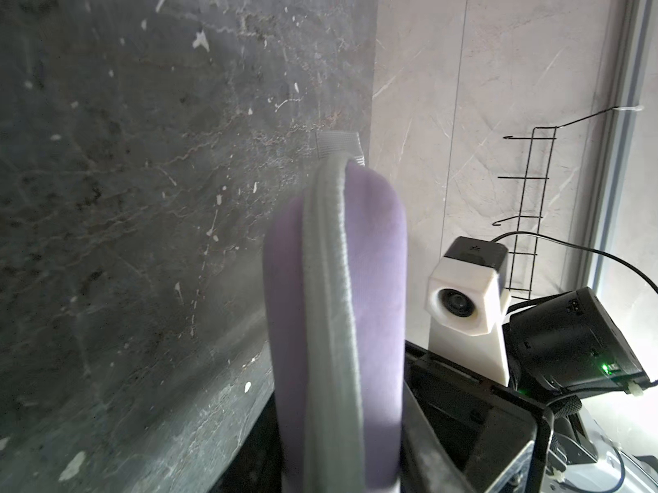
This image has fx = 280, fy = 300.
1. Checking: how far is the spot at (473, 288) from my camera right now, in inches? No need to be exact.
I'd estimate 5in.
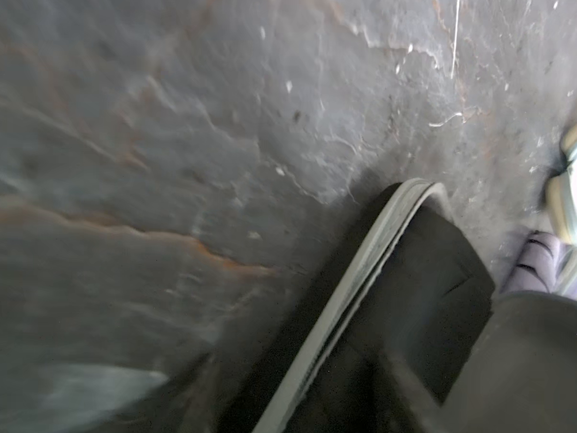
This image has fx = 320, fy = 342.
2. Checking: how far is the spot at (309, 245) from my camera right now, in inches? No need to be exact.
I'd estimate 4in.
